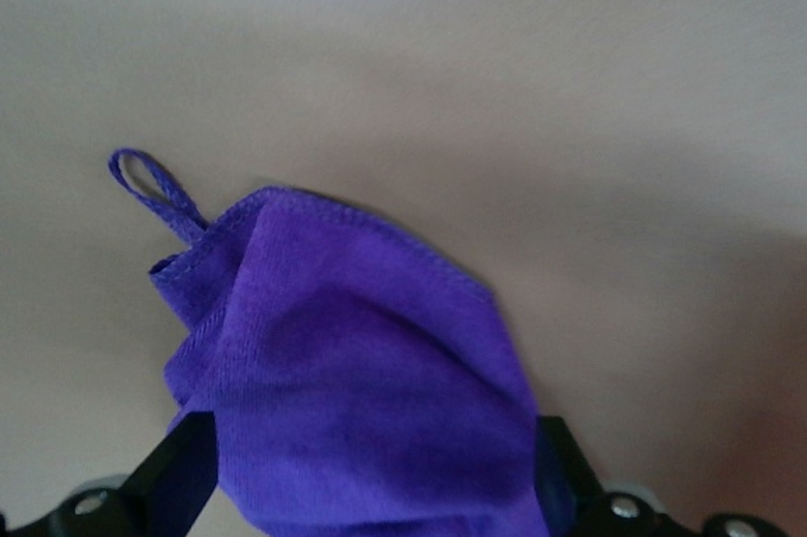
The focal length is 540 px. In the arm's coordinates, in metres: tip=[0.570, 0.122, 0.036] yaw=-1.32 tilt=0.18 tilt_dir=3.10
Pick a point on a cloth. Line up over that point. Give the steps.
Cloth: pixel (356, 409)
Where the gripper would land: (387, 390)
Error right in the picture ~ -0.011 m
Error up in the picture ~ -0.006 m
Picture right, in the arm's axes = (cos(yaw), sin(yaw)) = (cos(-1.32), sin(-1.32)) = (0.248, -0.969)
Picture up, in the arm's axes = (-sin(yaw), cos(yaw)) = (0.969, 0.248)
Move = error right * picture right + error up * picture up = -0.011 * (0.248, -0.969) + (-0.006) * (0.969, 0.248) = (-0.009, 0.009) m
Goal = tip + move = (0.570, 0.122) + (-0.009, 0.009) = (0.561, 0.131) m
Distance to move = sqrt((-0.009)**2 + 0.009**2) = 0.013 m
Lined up before moving (within 0.02 m)? 0.013 < 0.02, so yes
